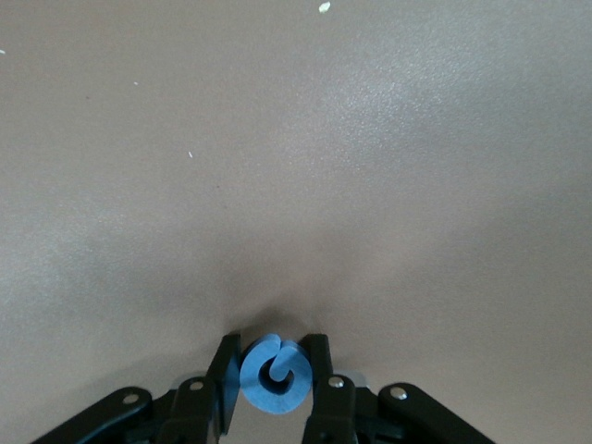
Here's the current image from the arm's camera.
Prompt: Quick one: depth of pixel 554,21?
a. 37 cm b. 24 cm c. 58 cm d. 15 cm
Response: d

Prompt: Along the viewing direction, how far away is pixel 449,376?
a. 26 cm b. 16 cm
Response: b

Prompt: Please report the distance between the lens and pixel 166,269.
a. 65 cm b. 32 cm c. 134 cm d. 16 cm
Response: d

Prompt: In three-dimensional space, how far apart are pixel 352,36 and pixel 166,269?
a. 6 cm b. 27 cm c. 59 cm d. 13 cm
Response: d

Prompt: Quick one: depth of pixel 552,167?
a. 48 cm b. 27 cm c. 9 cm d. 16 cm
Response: d

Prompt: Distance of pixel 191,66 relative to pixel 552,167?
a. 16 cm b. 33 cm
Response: a

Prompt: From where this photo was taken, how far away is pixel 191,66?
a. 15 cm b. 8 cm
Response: a

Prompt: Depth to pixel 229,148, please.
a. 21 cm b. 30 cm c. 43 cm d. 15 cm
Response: d

